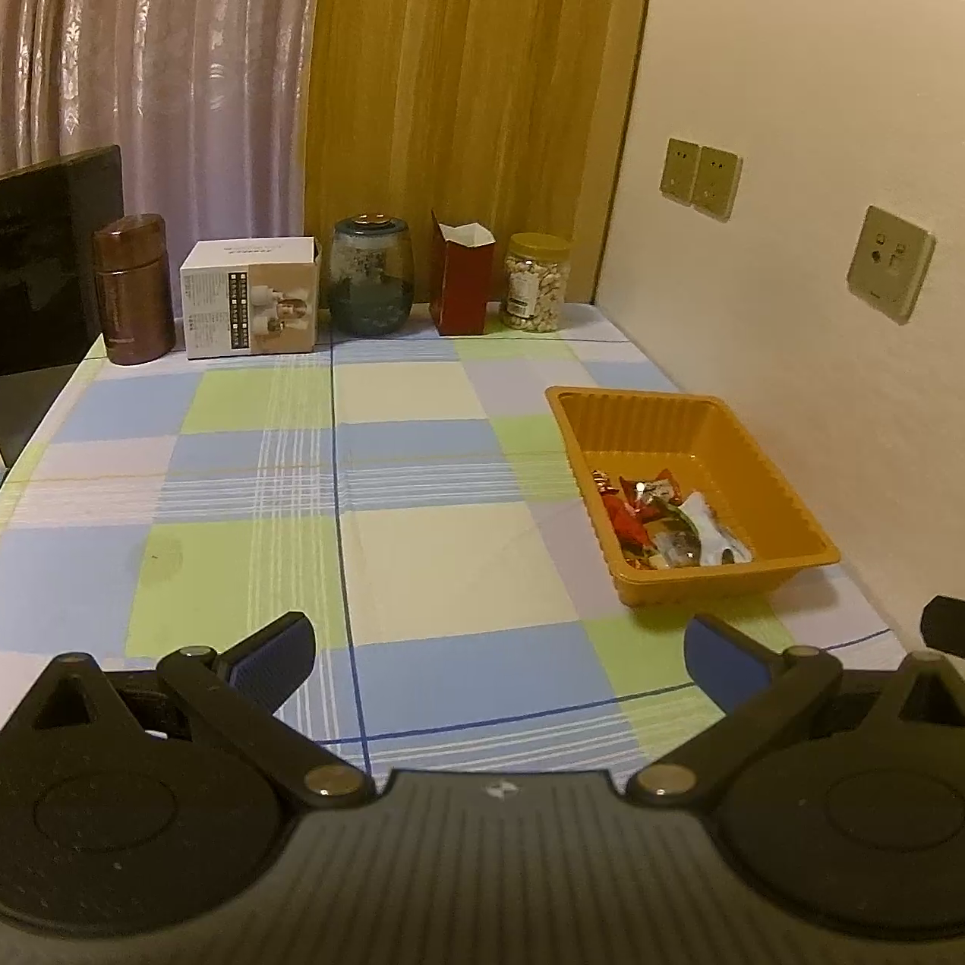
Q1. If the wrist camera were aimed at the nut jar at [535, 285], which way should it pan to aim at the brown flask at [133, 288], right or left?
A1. Left.

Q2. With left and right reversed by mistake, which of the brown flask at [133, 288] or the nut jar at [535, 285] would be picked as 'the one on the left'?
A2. The nut jar.

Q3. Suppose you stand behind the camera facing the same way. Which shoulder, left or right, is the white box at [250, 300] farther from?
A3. Right.

